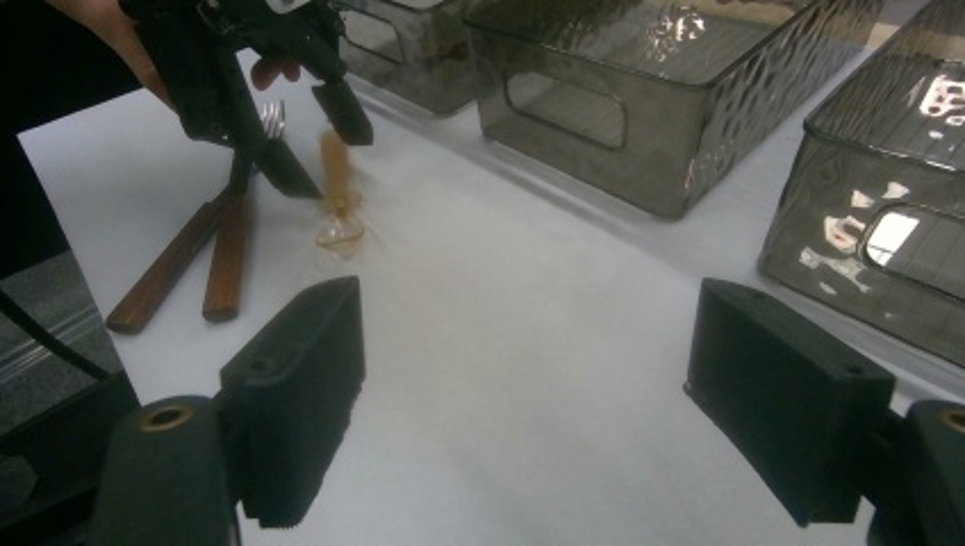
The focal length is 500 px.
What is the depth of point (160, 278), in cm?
26.7
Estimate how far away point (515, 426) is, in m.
0.194
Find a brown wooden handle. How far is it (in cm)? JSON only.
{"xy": [133, 312], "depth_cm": 25.0}
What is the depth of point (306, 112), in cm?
39.1
